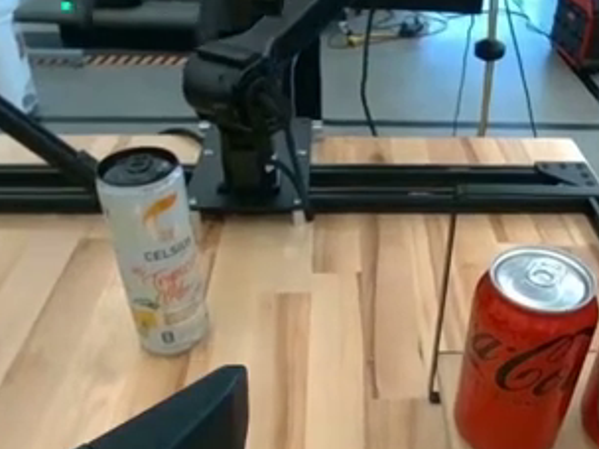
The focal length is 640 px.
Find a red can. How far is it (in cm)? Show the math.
Pixel: (536, 310)
Endpoints: (467, 334), (579, 371)
Apparent size = √((579 - 467)² + (371 - 334)²) = 118 px
True size ≈ 6.1 cm
Depth = focal length × true size / apparent size = 640 × 6.1 / 118 = 33.1 cm
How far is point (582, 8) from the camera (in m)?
3.271
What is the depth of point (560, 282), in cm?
32.7
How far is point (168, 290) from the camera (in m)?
0.472
